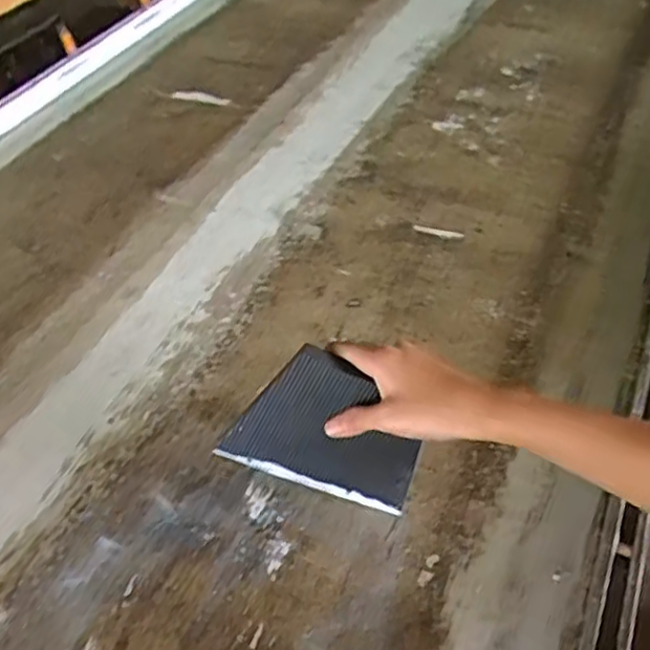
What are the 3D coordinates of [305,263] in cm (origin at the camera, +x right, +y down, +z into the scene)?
(-2.2, -6.9, 72.9)

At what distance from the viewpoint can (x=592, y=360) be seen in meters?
0.60

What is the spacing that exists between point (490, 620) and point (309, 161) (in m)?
0.61

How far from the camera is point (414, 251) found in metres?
0.73

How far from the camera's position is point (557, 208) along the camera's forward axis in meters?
0.77

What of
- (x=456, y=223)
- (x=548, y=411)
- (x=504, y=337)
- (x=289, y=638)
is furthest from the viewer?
(x=456, y=223)

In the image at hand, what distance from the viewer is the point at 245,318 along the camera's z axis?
0.69 m

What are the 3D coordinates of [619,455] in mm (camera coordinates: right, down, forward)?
(168, 75, 372)

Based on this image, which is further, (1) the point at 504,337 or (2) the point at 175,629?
(1) the point at 504,337

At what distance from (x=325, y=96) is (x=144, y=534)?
0.72 metres

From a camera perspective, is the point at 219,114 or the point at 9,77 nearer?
the point at 219,114

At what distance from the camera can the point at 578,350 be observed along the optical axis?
0.61 metres

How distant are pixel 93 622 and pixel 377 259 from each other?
44.7 centimetres

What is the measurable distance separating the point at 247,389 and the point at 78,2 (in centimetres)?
155.0

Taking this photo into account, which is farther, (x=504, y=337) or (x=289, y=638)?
(x=504, y=337)

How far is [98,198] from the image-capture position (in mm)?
853

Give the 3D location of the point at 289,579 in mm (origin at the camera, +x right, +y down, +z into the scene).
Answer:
(-26, 192, 489)

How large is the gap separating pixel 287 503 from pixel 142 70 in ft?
3.26

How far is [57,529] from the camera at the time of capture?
21.02 inches

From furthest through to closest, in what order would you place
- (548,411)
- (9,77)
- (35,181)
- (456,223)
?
(9,77) → (35,181) → (456,223) → (548,411)

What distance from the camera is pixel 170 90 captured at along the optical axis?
3.558 ft

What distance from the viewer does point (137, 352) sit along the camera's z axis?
665 millimetres

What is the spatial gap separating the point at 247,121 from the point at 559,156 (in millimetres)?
456
